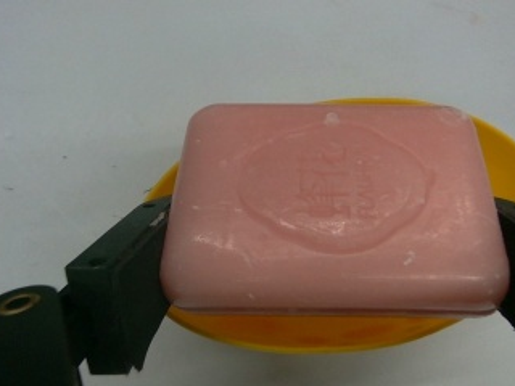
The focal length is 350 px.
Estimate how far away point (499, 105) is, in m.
0.189
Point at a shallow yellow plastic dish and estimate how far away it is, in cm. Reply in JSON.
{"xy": [280, 333], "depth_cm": 9.9}
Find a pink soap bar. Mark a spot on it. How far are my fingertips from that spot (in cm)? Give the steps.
Where the fingertips would meet: pixel (324, 216), depth: about 11.4 cm
Pink soap bar: pixel (333, 221), depth: about 7.4 cm
Ahead = object depth - fingertip depth = 7.4 - 11.4 = -4.0 cm
Right of the fingertips: about -0.1 cm
Down from the fingertips: about -0.2 cm
Straight-line distance = sqrt(ahead^2 + right^2 + down^2) = sqrt((-4.0)^2 + (-0.1)^2 + (-0.2)^2) = 4.0 cm
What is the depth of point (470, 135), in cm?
8.6
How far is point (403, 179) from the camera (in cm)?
7.9
